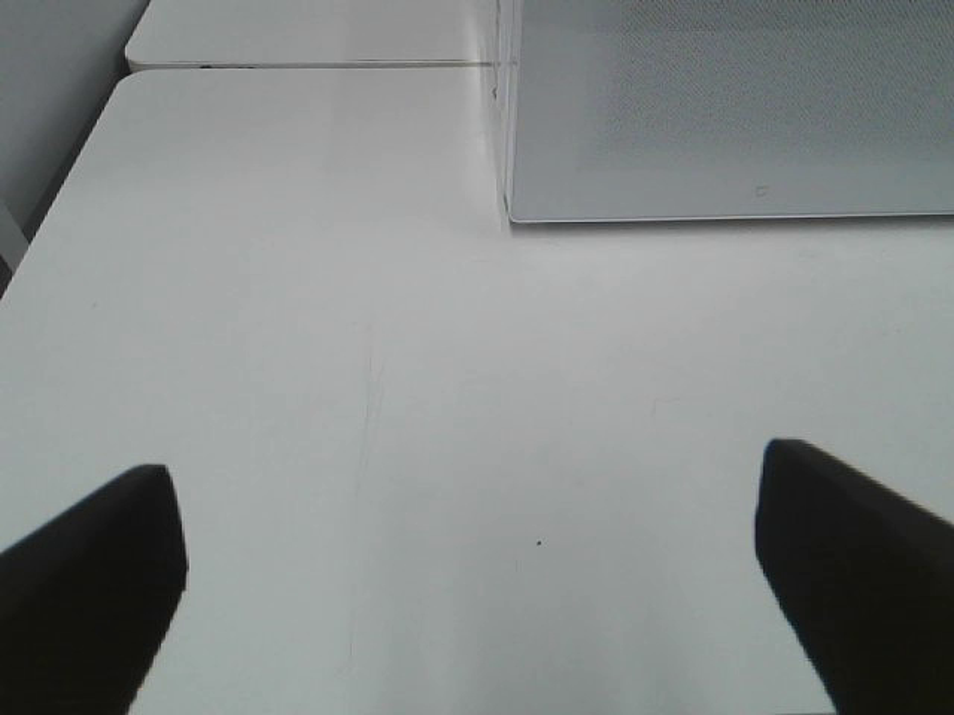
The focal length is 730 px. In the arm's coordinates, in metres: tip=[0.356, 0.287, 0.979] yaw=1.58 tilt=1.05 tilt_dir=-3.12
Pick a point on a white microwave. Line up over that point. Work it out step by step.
White microwave: at (732, 105)
Spot straight below the gripper: below the image
Error right in the image ≈ 0.162 m
Error up in the image ≈ 0.346 m
Image right, in the arm's axes = (cos(yaw), sin(yaw)) = (cos(1.58), sin(1.58)) = (-0.009, 1.000)
Image up, in the arm's axes = (-sin(yaw), cos(yaw)) = (-1.000, -0.009)
Move = error right × image right + error up × image up = 0.162 × (-0.009, 1.000) + 0.346 × (-1.000, -0.009) = (-0.347, 0.159) m
Goal = tip + move = (0.356, 0.287) + (-0.347, 0.159) = (0.009, 0.446) m
Distance to move = √((-0.347)² + 0.159²) = 0.382 m
Lined up to begin with (within 0.02 m)? 0.382 ≥ 0.02, so no
